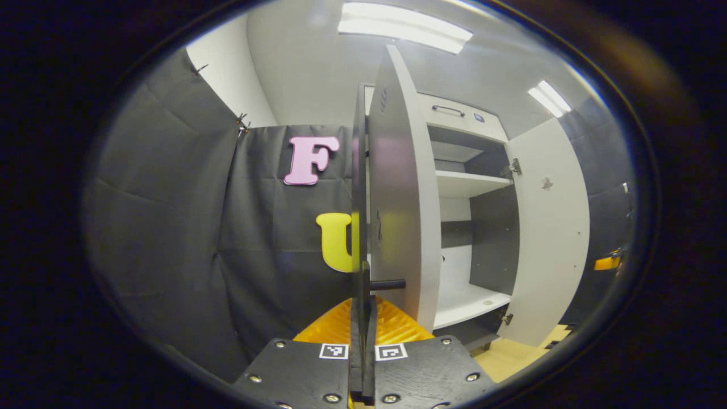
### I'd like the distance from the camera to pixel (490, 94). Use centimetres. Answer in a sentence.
Pixel (490, 94) has a depth from the camera of 72.7cm.

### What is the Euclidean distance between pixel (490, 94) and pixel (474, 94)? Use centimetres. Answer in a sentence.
Pixel (474, 94) lies at a distance from pixel (490, 94) of about 15.3cm.

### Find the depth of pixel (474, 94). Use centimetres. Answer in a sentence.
As far as I can tell, pixel (474, 94) is 73.8cm from the camera.

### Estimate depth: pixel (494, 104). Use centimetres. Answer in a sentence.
The camera's distance to pixel (494, 104) comes out to 71.2cm.

